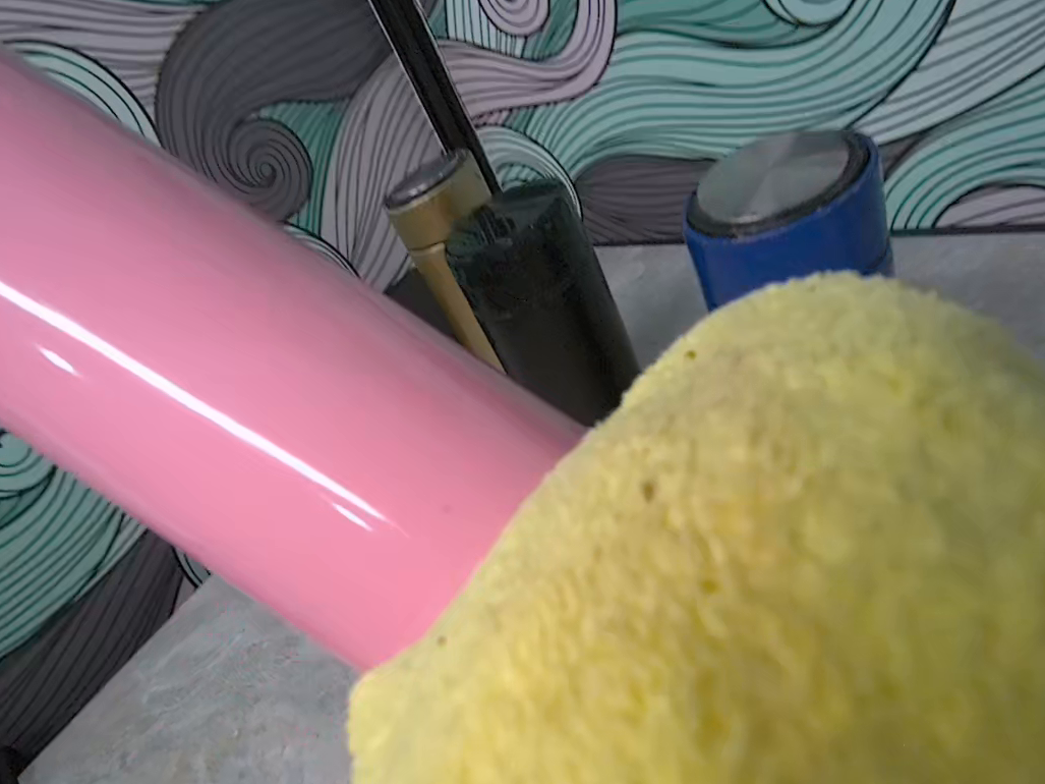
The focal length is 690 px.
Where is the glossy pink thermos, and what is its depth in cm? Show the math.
Pixel: (101, 329)
Edges: (15, 434), (193, 172)
Size in pixels = √((193 − 15)² + (434 − 172)²) = 317 px
Real size ≈ 5.4 cm
Distance = focal length × real size / size in pixels = 690 × 5.4 / 317 = 11.8 cm
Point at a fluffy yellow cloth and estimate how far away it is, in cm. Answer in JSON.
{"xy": [892, 700], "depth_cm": 4.8}
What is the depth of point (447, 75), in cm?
79.8
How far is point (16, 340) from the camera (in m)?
0.115
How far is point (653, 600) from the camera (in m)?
0.053
